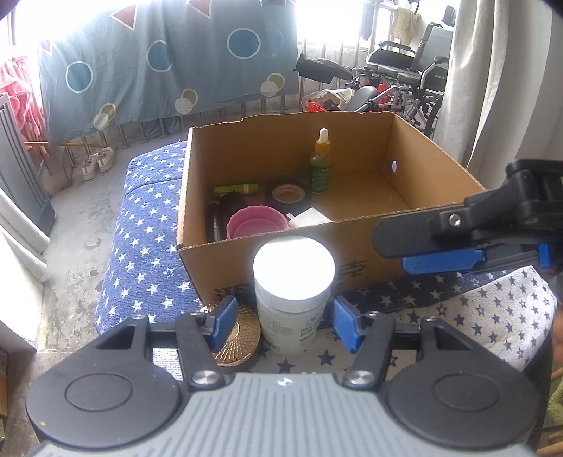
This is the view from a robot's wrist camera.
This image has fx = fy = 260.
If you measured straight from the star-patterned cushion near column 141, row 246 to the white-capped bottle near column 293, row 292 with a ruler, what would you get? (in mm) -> ~263mm.
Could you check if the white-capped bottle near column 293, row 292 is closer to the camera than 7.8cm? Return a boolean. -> False
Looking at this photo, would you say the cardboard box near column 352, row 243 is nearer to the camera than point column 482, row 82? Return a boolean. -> True
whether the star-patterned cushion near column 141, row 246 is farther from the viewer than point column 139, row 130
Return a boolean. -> False
